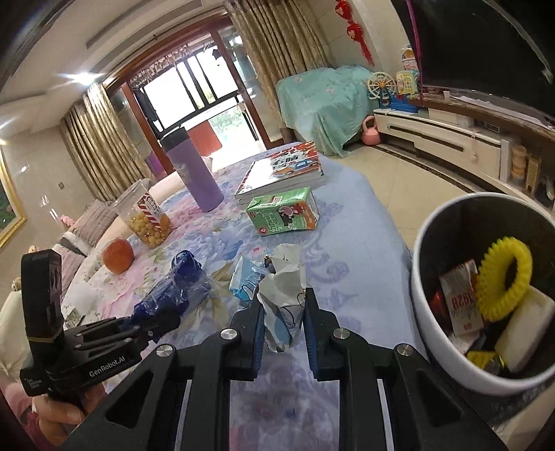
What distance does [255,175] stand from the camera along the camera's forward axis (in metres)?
0.41

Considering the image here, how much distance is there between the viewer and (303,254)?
0.753 ft

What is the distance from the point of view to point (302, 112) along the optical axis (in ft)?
5.42

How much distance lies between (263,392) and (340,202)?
0.782 ft

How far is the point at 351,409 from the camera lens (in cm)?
4.2

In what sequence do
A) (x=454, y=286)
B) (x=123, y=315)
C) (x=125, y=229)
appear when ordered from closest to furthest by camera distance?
(x=454, y=286)
(x=123, y=315)
(x=125, y=229)

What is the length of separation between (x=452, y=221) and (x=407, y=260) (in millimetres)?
81

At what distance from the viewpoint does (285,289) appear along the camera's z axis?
114 mm

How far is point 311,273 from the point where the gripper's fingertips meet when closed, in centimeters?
7.8

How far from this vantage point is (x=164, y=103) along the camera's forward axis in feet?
9.15

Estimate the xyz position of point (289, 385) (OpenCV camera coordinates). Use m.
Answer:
(0.005, 0.108, 0.131)

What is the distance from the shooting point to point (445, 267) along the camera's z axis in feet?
0.65

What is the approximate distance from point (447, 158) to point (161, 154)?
290.0 centimetres

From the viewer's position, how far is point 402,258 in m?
0.17

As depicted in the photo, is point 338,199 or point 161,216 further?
point 161,216

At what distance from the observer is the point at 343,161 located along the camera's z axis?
1.52m

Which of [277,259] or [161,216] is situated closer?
[277,259]

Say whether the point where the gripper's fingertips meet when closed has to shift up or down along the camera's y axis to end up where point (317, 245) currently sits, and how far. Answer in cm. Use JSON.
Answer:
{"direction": "up", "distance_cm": 2.9}

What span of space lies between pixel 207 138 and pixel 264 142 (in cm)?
146.1

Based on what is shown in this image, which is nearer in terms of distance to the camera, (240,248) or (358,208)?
(358,208)

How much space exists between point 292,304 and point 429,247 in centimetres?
14.6

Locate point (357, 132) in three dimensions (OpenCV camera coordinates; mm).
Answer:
(601, -857, 1507)

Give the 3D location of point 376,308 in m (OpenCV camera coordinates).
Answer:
(0.072, 0.054, 0.148)

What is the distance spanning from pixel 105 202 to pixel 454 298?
3.15 m

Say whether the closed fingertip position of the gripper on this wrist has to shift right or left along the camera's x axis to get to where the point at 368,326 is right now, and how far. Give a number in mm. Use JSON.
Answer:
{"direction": "right", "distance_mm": 63}

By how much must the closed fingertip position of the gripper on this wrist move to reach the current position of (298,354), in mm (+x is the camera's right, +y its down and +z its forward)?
(11, 53, 20)

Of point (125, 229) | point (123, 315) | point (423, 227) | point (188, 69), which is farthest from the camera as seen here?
point (188, 69)
